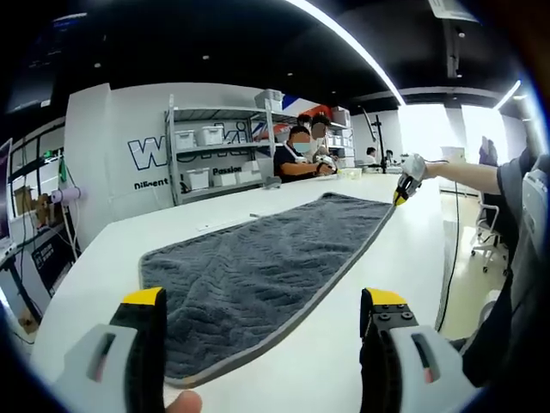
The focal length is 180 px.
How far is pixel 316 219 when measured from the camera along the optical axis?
504 mm

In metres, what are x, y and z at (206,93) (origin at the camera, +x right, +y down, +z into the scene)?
(-1.226, -2.174, 2.776)

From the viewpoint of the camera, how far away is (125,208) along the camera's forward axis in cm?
209.4

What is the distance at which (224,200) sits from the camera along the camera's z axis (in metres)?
1.044

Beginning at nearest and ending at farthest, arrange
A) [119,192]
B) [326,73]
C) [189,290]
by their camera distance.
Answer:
[189,290], [119,192], [326,73]

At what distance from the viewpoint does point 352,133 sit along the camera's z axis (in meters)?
5.679

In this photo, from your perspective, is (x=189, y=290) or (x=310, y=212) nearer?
(x=189, y=290)

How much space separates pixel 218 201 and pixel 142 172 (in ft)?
7.192

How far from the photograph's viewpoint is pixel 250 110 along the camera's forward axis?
9.157ft

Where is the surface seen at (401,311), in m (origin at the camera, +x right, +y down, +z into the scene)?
(0.069, 0.054, 0.066)

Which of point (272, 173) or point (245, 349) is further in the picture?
point (272, 173)

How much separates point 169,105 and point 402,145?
637.9 cm

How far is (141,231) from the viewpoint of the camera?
58.9 centimetres

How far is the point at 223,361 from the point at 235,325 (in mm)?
48

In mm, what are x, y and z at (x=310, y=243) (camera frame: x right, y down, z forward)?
(78, 70, 352)

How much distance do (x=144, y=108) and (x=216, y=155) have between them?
1630mm

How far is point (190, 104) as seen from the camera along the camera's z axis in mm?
2627

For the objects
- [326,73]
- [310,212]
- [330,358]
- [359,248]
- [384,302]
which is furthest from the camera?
[326,73]

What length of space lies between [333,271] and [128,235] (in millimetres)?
714

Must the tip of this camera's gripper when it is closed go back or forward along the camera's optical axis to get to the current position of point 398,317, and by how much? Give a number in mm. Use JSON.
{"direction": "back", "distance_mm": 62}

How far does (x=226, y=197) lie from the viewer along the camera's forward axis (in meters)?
1.123

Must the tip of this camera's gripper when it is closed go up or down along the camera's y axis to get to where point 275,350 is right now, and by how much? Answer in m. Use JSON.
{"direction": "down", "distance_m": 0.089}

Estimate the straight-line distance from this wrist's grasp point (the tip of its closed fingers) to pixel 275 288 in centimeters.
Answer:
11.6

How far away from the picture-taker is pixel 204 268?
284mm

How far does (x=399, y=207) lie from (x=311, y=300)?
52.2cm

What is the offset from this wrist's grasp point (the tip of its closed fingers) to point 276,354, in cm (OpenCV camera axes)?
(0.7, 9.0, 1.0)

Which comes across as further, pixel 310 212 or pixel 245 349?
pixel 310 212
